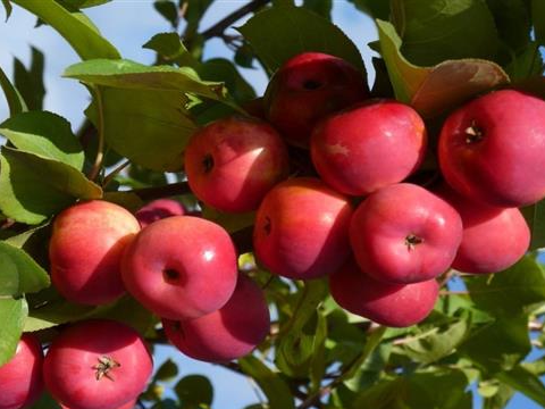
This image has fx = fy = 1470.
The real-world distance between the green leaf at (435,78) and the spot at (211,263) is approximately 116mm.
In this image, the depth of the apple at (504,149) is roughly 563mm.
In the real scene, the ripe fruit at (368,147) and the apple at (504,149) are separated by 53mm, point to point.
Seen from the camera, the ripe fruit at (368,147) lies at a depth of 576mm.
